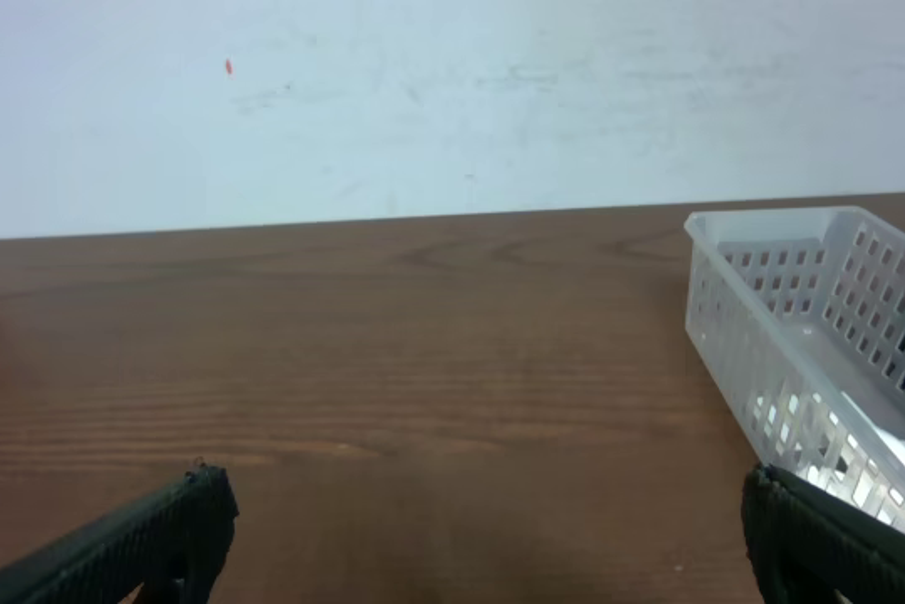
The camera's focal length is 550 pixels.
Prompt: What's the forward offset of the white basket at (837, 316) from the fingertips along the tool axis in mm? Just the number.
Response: 277

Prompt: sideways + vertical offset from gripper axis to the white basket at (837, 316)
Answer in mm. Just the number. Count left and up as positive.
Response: -258, -108

